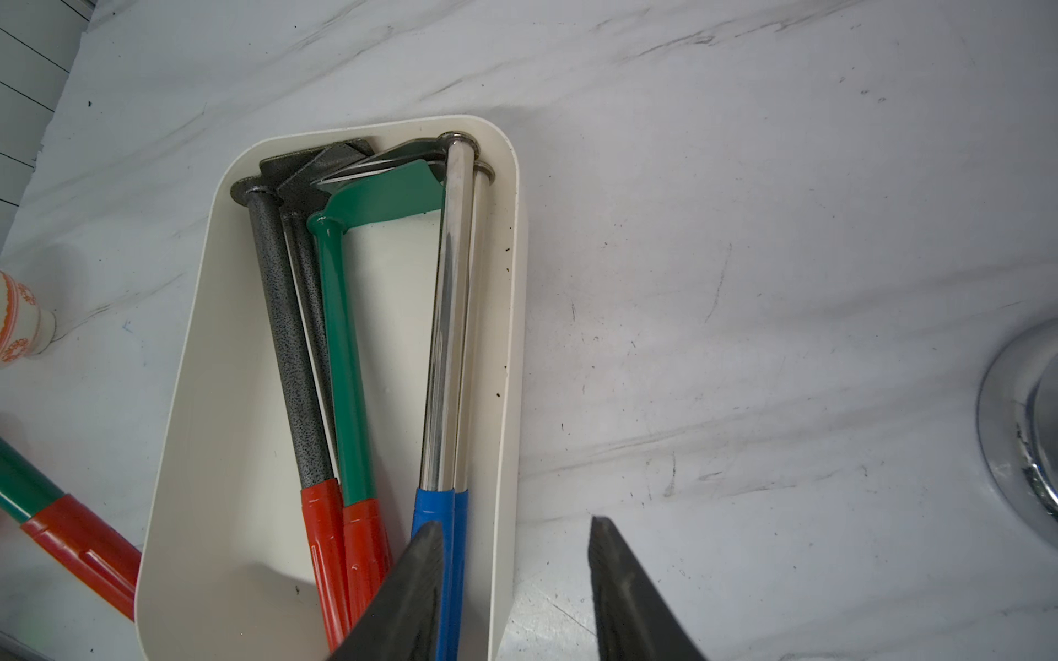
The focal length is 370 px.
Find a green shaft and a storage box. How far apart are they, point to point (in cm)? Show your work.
Green shaft: at (350, 409), depth ≈ 28.4 cm
Storage box: at (226, 595), depth ≈ 29.5 cm
Gap in the image plane ≈ 17.5 cm
Depth gap = 29.5 − 28.4 = 1.1 cm
Distance = √(gap in the image plane² + depth gap²) = √(17.5² + 1.1²) = 17.5 cm
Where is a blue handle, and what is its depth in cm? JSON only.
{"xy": [435, 503], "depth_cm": 24.0}
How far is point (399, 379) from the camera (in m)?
0.319
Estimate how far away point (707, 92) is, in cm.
32.1
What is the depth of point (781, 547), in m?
0.249
